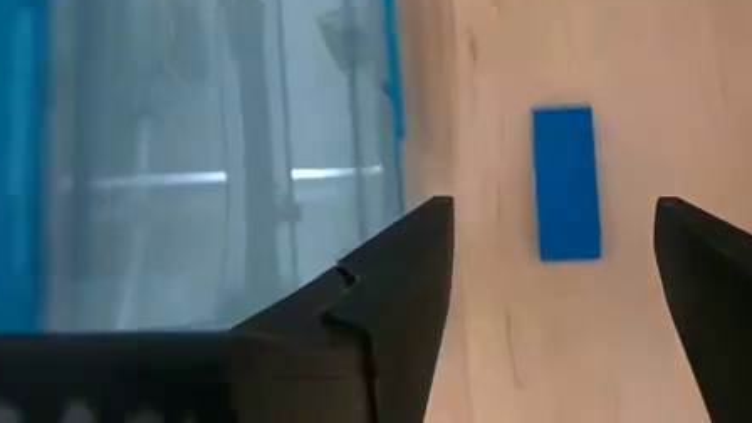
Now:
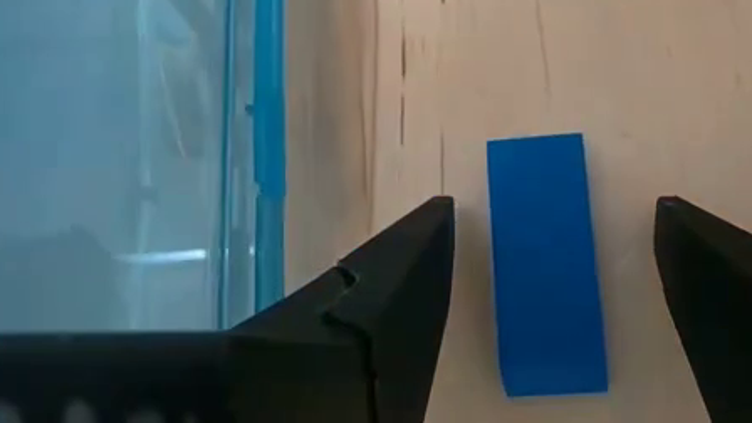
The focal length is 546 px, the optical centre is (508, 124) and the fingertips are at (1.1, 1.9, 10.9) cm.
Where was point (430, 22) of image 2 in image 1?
[489, 23]
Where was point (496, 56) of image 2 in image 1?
[534, 48]
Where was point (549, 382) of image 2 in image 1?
[568, 252]
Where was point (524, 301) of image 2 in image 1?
[554, 205]
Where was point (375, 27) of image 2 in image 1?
[452, 26]
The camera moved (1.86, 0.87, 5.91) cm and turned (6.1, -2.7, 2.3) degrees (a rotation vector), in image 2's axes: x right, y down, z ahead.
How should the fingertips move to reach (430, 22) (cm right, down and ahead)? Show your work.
Same point in image 1: (489, 23)
Lens distortion: small
Corrected for the turn = (489, 23) rotated by (-6.1, 2.7, -2.3) degrees = (512, 83)
Parallax in x = 512 − 430 = 82 px
Pixels from centre = 512 − 508 = 4 px
Depth = (focal length × move right − pixels from centre × move ahead) / parallax = (546 × 1.86 − 4 × 5.91) / 82 = (1015.56 − 23.64) / 82 = 991.92 / 82 = 12.1 cm
Right of the camera = (x − centre x) × depth / focal length = (430 − 508) × 12.1 / 546 = -1.7 cm
Down from the camera = (y − centre y) × depth / focal length = (22 − 124) × 12.1 / 546 = -2.3 cm
From the fingertips = (right, down, depth) − fingertips = (-1.7, -2.3, 12.1) − (1.1, 1.9, 10.9) = (-2.8, -4.2, 1.2) cm
Would closing now pinch that exact spot? no
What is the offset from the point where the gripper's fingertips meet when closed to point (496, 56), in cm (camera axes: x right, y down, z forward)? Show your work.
Same point in image 1: (534, 48)
Lens distortion: small
Corrected for the turn = (534, 48) rotated by (-6.1, 2.7, -2.3) degrees = (558, 105)
Parallax in x = 558 − 496 = 62 px
Pixels from centre = 558 − 508 = 50 px
Depth = (focal length × move right − pixels from centre × move ahead) / parallax = (546 × 1.86 − 50 × 5.91) / 62 = (1015.56 − 295.5) / 62 = 720.06 / 62 = 11.6 cm
Right of the camera = (x − centre x) × depth / focal length = (496 − 508) × 11.6 / 546 = -0.3 cm
Down from the camera = (y − centre y) × depth / focal length = (56 − 124) × 11.6 / 546 = -1.4 cm
From the fingertips = (right, down, depth) − fingertips = (-0.3, -1.4, 11.6) − (1.1, 1.9, 10.9) = (-1.4, -3.3, 0.7) cm
Would closing now pinch that exact spot? no
